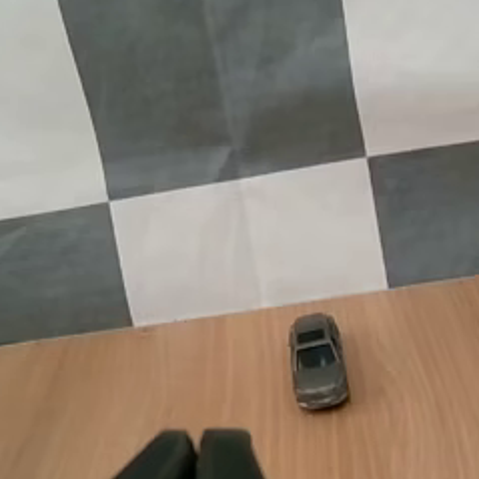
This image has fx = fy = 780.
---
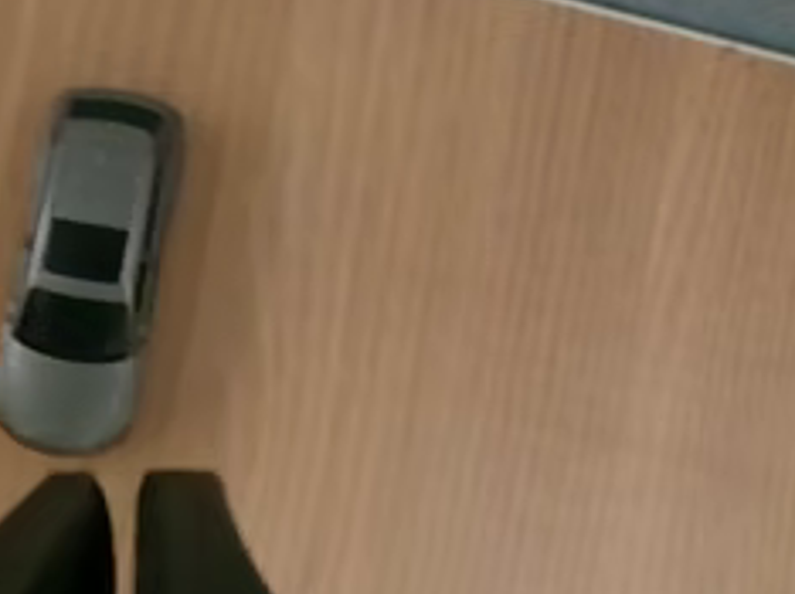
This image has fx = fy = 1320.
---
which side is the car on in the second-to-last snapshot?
right
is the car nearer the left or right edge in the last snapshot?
left
